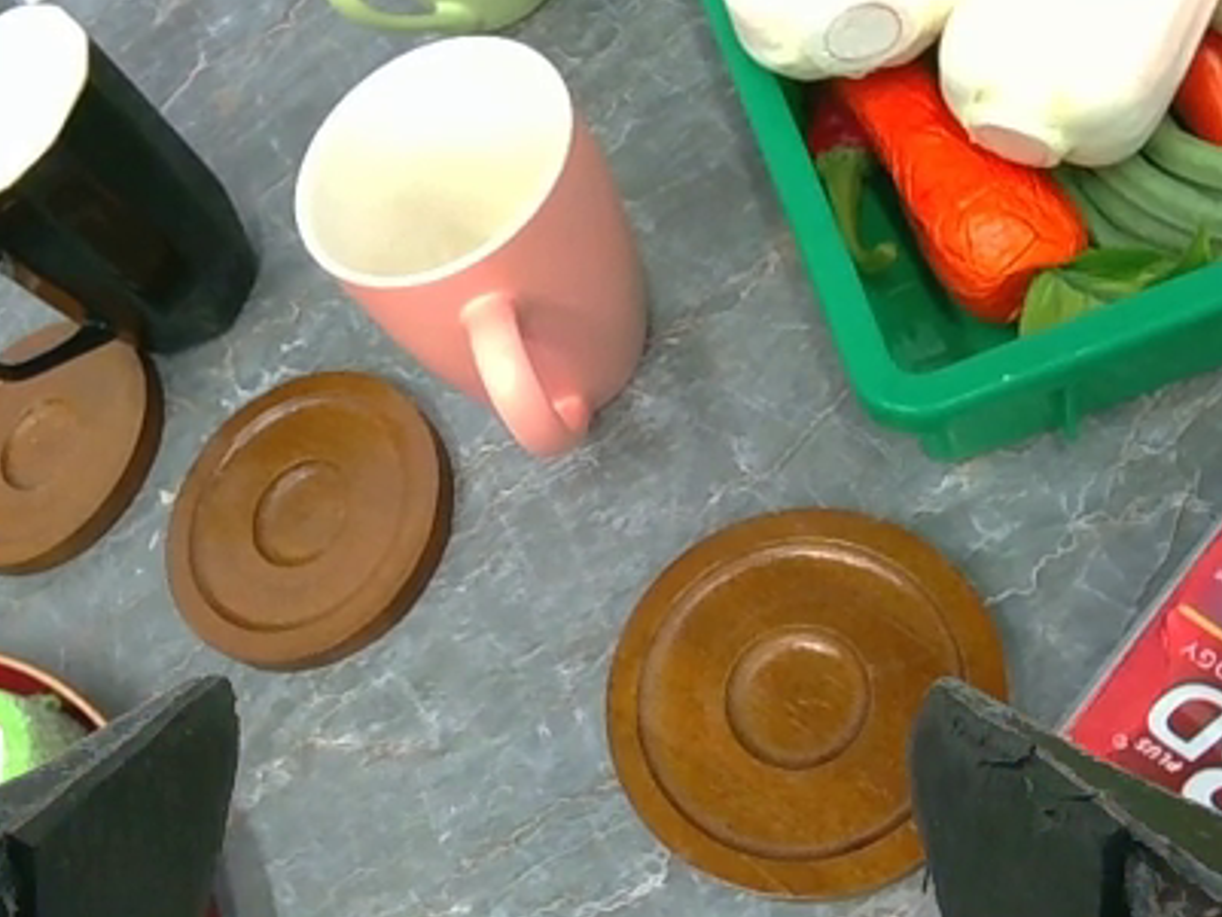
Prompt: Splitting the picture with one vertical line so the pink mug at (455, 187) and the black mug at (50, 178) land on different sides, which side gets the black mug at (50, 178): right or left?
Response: left

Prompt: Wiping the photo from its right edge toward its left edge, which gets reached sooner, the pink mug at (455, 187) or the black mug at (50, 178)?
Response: the pink mug

